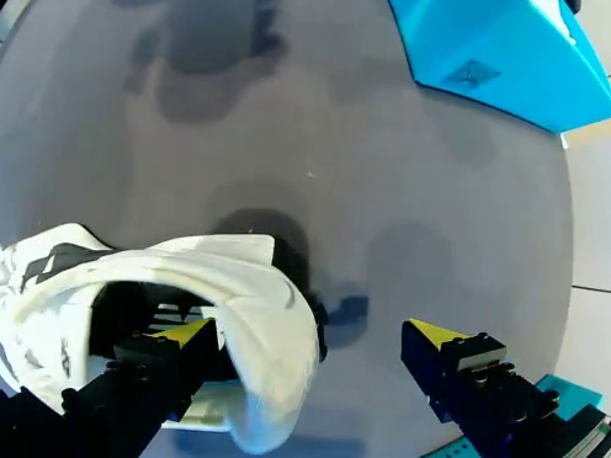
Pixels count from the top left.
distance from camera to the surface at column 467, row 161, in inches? 8.0 inches.
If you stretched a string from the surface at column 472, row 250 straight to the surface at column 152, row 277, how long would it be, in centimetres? That's roughly 24.1 centimetres.
